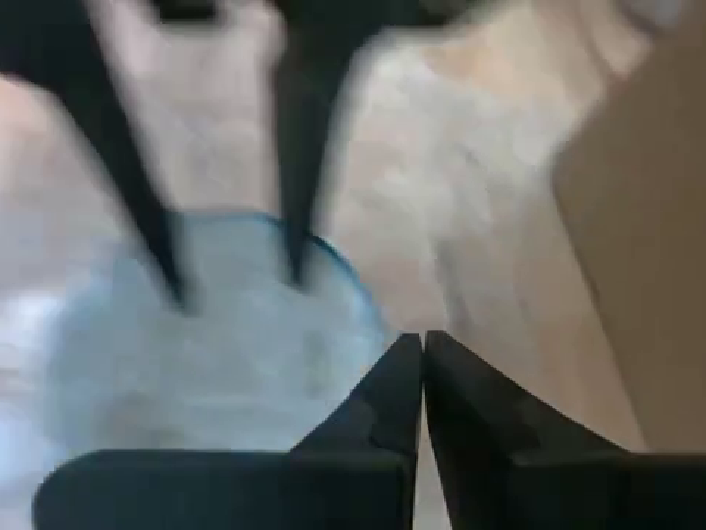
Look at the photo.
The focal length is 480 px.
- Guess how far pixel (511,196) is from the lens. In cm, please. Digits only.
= 31.6
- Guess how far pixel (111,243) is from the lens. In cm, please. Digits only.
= 25.6
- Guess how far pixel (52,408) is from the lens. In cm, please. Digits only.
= 21.7
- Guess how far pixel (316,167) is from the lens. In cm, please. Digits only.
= 14.8
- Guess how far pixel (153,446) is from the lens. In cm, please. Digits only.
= 21.5
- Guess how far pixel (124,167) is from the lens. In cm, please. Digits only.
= 12.8
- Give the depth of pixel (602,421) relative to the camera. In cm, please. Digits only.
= 25.4
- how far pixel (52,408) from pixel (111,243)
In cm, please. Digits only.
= 8.5
